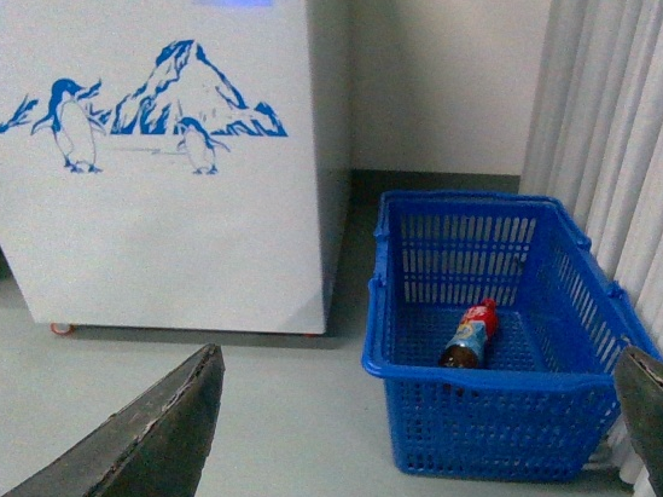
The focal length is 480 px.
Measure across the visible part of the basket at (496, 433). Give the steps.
True size ≈ 32.4 cm
Edge pixels: (367, 326), (657, 350)
Apparent size = √((657 − 367)² + (350 − 326)²) = 291 px
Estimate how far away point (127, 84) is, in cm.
60.2
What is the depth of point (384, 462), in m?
0.69
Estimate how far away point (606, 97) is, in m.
0.67
